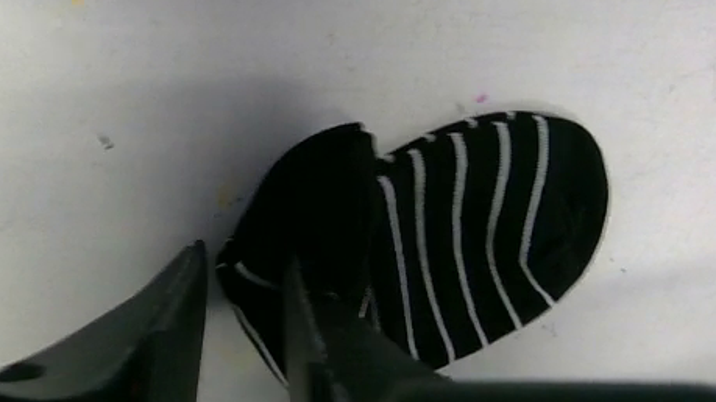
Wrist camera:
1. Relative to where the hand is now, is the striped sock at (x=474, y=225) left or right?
Right
